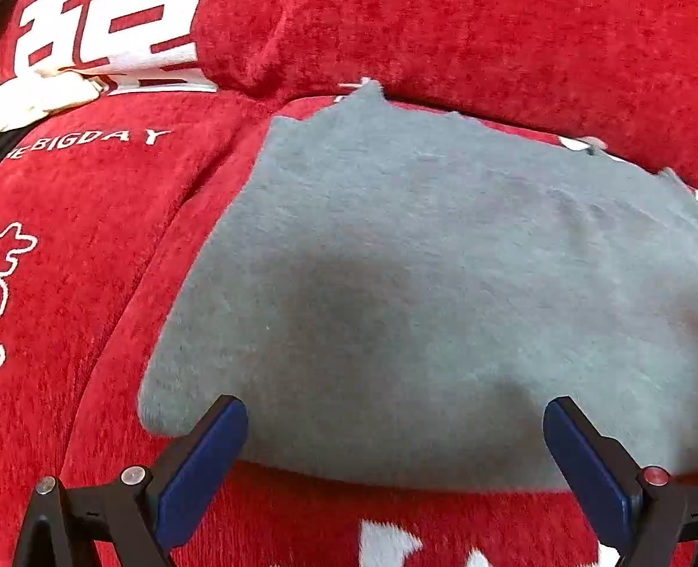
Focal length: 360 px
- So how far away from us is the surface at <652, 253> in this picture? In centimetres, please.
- About 18.2cm.
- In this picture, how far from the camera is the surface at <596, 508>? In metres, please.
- That's 0.060m.
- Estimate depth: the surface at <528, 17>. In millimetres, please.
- Maybe 208mm.
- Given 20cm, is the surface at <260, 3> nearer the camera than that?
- no
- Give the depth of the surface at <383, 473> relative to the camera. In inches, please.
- Looks like 4.5in.
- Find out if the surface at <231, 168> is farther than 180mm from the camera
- yes
